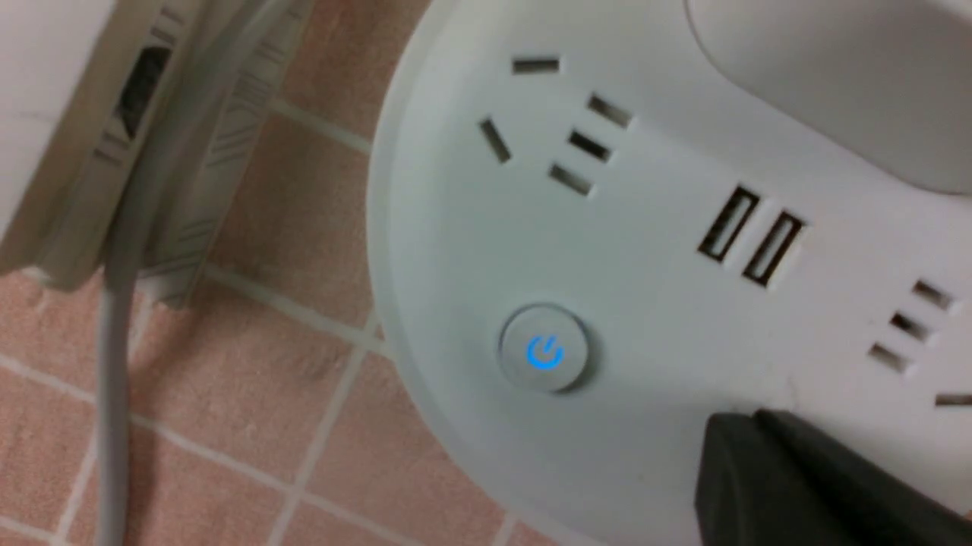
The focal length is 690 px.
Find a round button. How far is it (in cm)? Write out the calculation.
Position in the image: (544, 338)
Edge pixels: (500, 338), (588, 356)
Span in the image = √((588 − 500)² + (356 − 338)²) = 90 px
Real span ≈ 1.5 cm
Distance = focal length × real span ÷ span in the image = 690 × 1.5 ÷ 90 = 11.5 cm
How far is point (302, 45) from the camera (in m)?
0.142
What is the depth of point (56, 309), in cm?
15.4
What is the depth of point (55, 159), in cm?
11.6
